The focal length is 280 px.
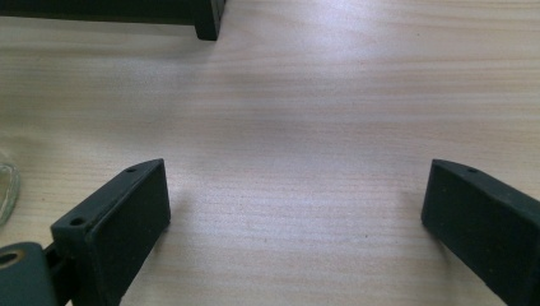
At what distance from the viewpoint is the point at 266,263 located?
94 millimetres

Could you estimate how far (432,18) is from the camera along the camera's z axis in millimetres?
150

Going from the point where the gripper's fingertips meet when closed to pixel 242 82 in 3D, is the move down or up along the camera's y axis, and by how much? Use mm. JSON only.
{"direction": "up", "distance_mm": 39}

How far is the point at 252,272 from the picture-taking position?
9.2 centimetres

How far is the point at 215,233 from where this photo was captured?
98 mm

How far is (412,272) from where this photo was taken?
9.2 cm

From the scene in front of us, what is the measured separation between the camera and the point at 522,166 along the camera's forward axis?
0.110 meters

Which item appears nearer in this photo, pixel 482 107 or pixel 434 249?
pixel 434 249

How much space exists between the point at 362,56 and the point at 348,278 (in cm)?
10.2

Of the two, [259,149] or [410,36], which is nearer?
[259,149]

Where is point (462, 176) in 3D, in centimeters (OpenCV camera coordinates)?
(5.0, 0.6, 7.2)

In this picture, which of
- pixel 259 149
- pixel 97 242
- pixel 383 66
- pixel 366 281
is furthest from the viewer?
pixel 383 66

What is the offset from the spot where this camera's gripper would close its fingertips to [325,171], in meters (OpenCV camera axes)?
(0.013, 0.001, -0.004)

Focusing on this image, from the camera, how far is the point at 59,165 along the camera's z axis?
110 millimetres

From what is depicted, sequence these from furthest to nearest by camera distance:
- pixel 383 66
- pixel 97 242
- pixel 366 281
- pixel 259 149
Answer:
pixel 383 66
pixel 259 149
pixel 366 281
pixel 97 242

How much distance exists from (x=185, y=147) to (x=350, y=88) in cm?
7.8

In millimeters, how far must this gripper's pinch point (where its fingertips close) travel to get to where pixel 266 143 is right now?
15

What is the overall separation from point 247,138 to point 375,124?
0.180 feet

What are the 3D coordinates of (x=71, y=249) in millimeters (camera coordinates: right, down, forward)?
(-39, 19, 55)

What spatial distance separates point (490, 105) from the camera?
4.85 inches

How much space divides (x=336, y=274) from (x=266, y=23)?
0.125 meters

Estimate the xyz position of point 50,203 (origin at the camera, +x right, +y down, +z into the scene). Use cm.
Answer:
(-8.2, 1.9, 10.3)

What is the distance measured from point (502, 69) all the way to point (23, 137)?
8.66 inches

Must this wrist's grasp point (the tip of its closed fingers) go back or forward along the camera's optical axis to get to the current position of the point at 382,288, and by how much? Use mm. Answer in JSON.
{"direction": "back", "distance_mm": 22}

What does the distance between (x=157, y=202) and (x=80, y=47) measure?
0.112 m

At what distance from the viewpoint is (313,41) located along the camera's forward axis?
141 millimetres

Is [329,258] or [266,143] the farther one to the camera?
[266,143]
